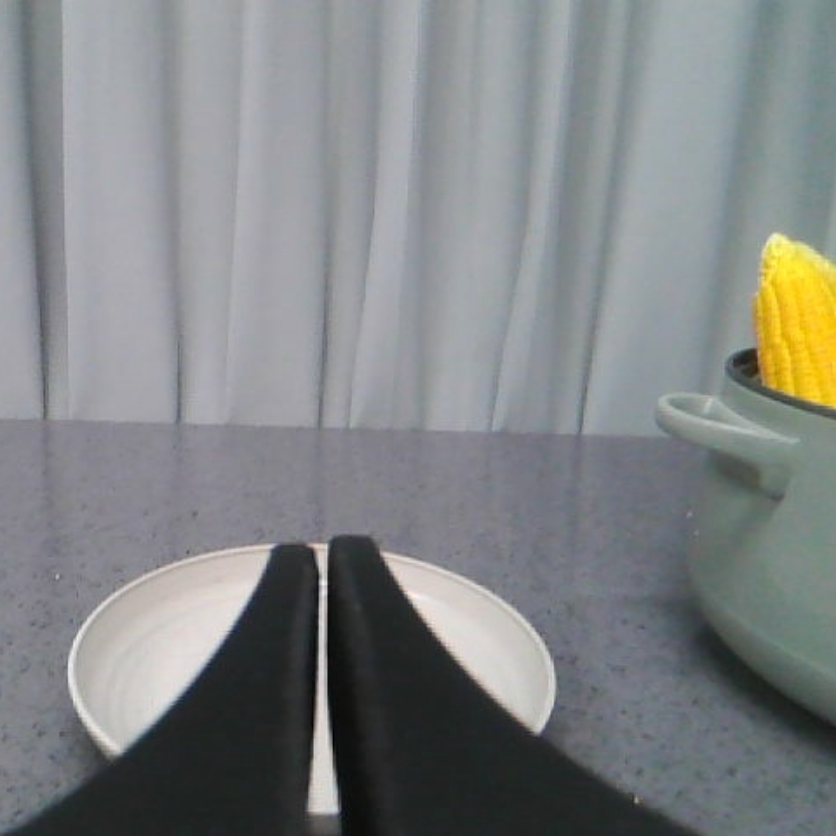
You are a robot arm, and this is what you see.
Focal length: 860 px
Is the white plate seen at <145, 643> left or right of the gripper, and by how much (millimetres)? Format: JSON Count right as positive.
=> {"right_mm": -74}
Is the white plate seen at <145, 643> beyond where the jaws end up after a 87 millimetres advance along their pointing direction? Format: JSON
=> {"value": true}
